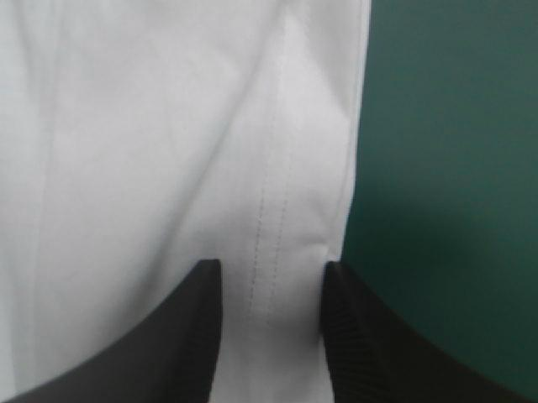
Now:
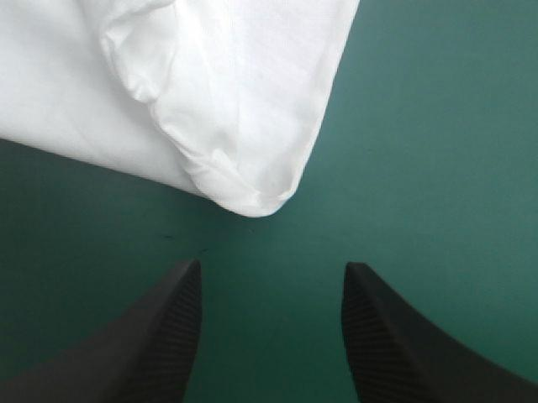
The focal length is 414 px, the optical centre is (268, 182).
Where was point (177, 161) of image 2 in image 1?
out of view
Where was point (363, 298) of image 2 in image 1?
on the gripper
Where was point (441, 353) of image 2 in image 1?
on the gripper
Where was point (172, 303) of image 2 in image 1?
on the gripper
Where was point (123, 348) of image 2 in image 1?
on the gripper
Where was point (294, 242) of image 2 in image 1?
out of view
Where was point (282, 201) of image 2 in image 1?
out of view
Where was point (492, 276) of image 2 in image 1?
out of view
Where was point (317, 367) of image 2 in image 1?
out of view
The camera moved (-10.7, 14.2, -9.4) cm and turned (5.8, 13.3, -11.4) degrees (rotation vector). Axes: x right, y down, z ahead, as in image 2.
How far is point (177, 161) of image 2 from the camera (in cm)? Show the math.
Same point in image 1: out of view, so can't triangulate
Depth ≈ 19.6 cm
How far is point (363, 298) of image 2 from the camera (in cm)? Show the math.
Same point in image 1: it moves with the camera, so can't triangulate
Depth ≈ 10.0 cm
